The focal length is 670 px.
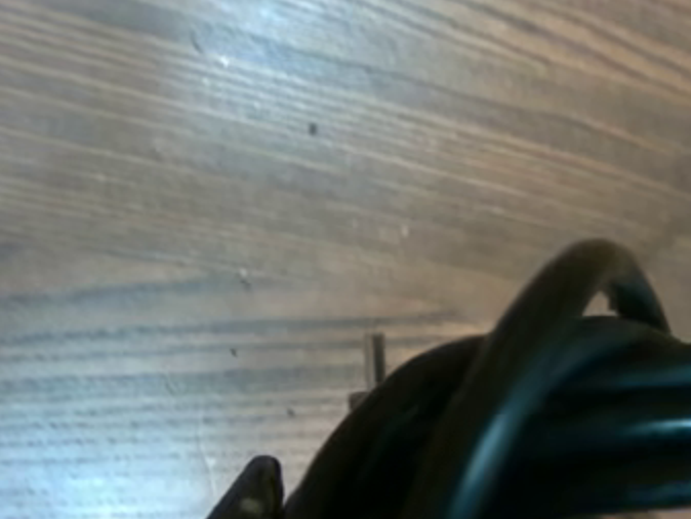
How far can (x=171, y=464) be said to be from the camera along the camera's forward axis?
0.277 meters

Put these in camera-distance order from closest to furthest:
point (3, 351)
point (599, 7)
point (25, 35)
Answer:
point (25, 35) < point (3, 351) < point (599, 7)

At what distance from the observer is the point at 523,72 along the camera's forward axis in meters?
0.277

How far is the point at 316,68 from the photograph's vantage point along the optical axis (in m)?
0.254

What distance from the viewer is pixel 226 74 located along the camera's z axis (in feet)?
0.807

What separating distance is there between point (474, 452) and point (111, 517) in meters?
0.238

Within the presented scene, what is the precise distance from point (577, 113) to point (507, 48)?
44 mm

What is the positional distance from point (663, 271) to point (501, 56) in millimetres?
136

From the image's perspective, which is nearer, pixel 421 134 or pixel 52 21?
pixel 52 21

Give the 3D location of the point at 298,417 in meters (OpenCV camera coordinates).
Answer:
(-0.020, 0.068, 0.288)

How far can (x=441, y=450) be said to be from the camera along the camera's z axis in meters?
0.085

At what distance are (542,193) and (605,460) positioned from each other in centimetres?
21.4

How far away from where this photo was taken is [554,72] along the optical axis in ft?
0.921

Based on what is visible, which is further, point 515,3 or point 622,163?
point 622,163

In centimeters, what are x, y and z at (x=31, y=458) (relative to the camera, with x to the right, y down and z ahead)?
(-12.3, 7.8, 26.2)

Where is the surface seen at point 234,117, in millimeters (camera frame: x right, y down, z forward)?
(-41, -53, 251)

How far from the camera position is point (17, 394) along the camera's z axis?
254 mm

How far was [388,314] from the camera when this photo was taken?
0.943ft

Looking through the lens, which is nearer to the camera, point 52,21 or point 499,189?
point 52,21

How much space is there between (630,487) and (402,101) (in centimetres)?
19.9

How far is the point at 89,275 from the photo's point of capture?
0.821ft

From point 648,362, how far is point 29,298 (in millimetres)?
220

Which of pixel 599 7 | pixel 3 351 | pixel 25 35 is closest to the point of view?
pixel 25 35
